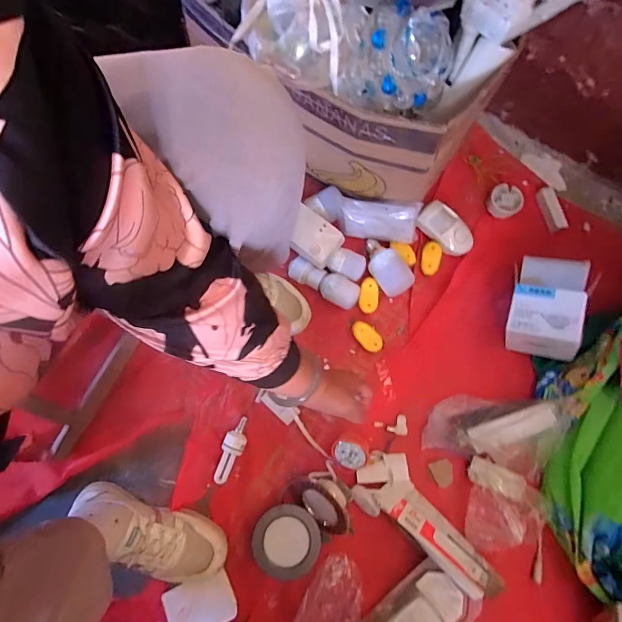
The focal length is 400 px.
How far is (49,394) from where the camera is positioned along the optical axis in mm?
673

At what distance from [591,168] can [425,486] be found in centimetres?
66.4

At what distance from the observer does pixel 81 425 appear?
65.0 centimetres

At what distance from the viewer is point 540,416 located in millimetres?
623

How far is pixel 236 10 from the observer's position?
1.591 feet

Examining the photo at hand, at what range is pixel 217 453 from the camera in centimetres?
62.6

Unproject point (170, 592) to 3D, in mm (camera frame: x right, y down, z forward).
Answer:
(-216, 433, 607)

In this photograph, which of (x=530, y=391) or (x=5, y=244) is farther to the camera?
(x=530, y=391)

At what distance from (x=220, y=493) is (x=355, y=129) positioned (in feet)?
1.899

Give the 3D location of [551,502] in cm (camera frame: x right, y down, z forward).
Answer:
(36.2, 28.8, 59.6)

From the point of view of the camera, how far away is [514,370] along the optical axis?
0.677 meters

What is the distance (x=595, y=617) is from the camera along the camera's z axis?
1.882 feet

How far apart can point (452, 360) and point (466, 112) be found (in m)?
0.390

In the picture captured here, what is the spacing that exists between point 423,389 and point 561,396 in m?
0.208

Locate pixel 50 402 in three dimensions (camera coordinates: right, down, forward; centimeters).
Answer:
(-44.2, 15.6, 66.9)

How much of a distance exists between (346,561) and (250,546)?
149 millimetres

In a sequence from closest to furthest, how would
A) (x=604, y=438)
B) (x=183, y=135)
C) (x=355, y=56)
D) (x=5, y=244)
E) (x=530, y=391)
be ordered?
(x=5, y=244)
(x=183, y=135)
(x=355, y=56)
(x=604, y=438)
(x=530, y=391)

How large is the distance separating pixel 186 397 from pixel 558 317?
59.6cm

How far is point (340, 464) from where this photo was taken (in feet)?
2.048

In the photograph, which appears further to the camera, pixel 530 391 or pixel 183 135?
pixel 530 391

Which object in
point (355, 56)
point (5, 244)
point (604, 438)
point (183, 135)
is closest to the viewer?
point (5, 244)

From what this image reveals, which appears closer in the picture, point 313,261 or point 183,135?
point 183,135

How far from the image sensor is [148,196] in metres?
0.216
